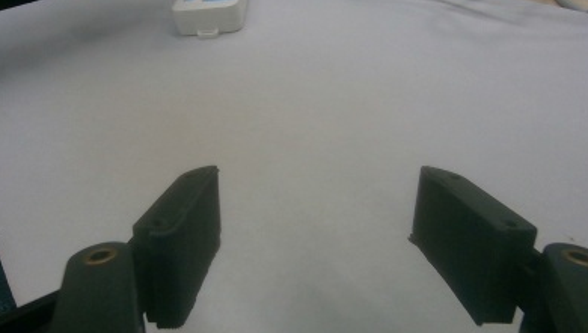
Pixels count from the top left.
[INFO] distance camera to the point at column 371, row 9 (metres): 0.362
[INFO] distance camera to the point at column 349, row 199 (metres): 0.203
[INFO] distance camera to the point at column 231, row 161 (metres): 0.228
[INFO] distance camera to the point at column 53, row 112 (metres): 0.279
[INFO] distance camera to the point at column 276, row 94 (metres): 0.275
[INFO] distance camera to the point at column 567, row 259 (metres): 0.064
